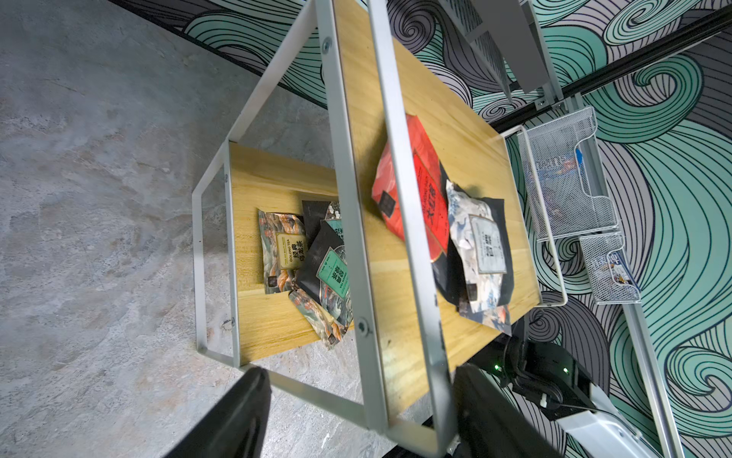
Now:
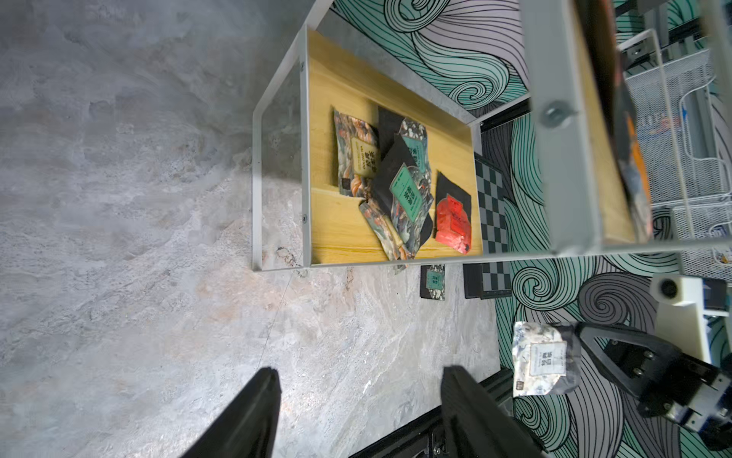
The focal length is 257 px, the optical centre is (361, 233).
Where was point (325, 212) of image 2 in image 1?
[253, 311]
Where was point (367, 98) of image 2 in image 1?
[293, 190]
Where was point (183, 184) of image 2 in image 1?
[118, 279]
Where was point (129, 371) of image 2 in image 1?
out of view
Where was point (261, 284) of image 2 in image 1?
[207, 363]
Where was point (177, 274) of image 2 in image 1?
[114, 372]
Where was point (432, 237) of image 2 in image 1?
hidden
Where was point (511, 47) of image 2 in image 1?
hidden
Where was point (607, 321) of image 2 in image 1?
[545, 336]
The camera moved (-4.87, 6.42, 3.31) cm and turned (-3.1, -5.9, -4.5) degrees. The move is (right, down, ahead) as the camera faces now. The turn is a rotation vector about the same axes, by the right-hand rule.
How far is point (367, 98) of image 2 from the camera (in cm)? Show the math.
Same point in image 1: (293, 190)
Lens distortion: small, but non-square pixels can throw off triangulation
Depth ≈ 26.6 cm
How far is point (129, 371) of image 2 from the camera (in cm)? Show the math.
Same point in image 1: out of view, so can't triangulate
Depth ≈ 24.9 cm
